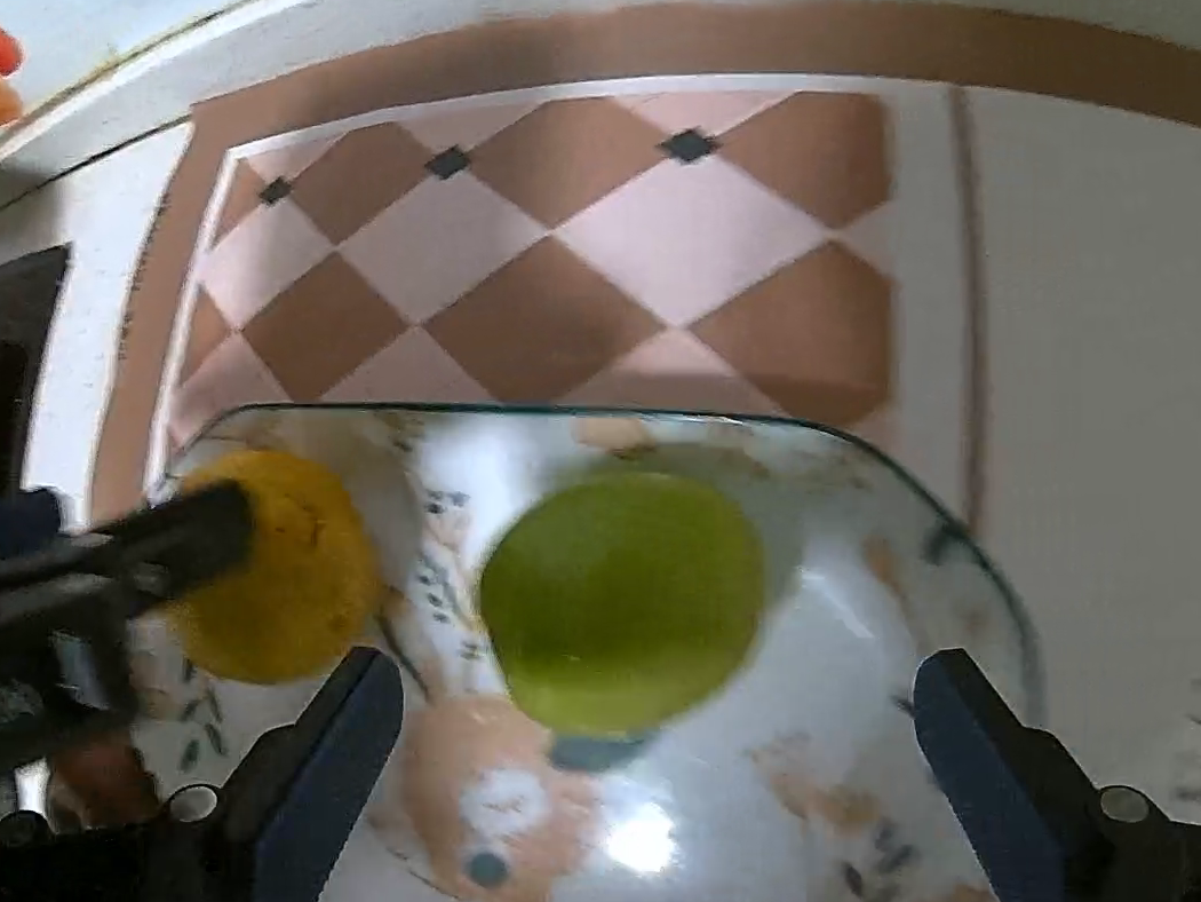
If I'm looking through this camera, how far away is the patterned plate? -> Approximately 15.4 cm.
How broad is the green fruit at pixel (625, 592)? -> Approximately 5.5 cm.
